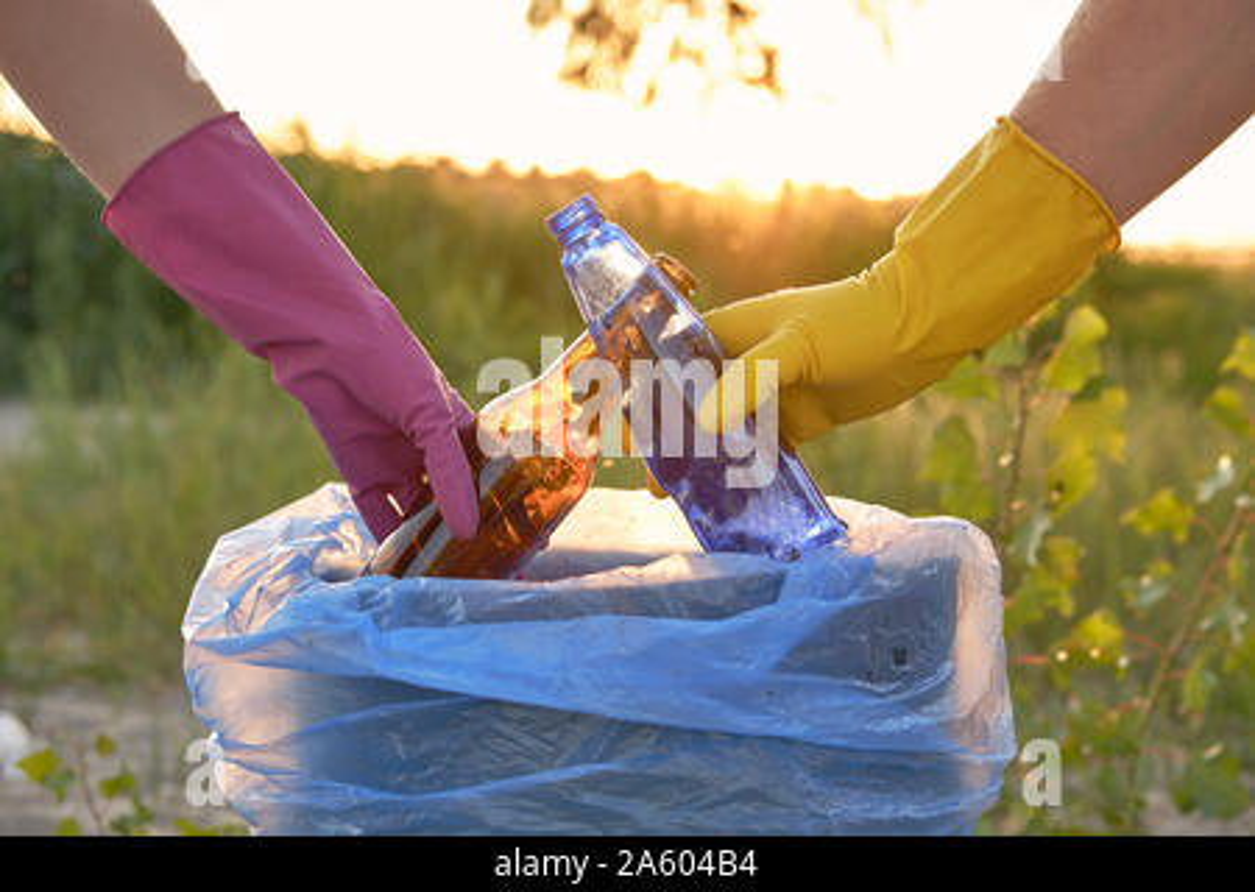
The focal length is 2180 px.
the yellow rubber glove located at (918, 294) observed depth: 115cm.
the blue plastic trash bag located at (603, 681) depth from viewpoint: 103cm.
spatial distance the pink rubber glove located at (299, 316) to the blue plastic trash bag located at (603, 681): 26cm.
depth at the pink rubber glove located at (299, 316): 114cm.
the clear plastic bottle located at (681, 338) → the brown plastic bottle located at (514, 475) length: 12cm.
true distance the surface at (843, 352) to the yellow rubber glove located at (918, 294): 5cm.
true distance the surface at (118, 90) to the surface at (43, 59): 4cm.
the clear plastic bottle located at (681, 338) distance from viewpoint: 112cm.
